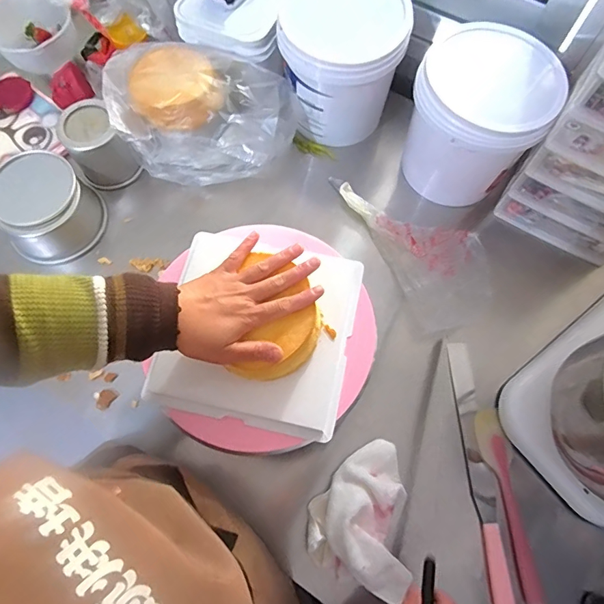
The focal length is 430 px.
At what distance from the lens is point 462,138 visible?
591mm

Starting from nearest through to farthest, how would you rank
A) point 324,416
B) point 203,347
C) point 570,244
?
point 203,347 → point 324,416 → point 570,244

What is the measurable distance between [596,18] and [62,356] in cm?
77.6

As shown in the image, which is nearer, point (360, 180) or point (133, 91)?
point (133, 91)

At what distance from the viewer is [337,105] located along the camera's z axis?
69.9cm

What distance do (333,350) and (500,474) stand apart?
31.1cm

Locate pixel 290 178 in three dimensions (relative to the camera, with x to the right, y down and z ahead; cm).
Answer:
(-2.2, -23.6, 82.3)

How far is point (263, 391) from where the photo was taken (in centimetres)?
50.7

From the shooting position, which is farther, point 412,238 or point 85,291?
point 412,238

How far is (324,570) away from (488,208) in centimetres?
64.0

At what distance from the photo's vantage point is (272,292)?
470 mm

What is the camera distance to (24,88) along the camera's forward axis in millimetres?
787

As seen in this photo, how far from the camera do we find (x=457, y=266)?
27.16 inches

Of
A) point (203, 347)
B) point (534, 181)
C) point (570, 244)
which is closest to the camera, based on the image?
point (203, 347)

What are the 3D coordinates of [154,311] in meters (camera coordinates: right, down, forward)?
(-0.137, 0.009, 0.400)

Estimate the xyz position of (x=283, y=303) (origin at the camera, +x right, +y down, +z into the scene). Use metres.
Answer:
(-0.020, 0.002, 0.461)

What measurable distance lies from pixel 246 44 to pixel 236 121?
0.135 metres

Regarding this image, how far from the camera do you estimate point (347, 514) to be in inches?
21.15

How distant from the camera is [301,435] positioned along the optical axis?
496 mm

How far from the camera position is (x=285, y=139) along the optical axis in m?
0.741

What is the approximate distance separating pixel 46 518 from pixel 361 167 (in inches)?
34.14

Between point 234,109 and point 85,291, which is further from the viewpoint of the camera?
point 234,109

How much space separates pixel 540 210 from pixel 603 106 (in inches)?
8.02
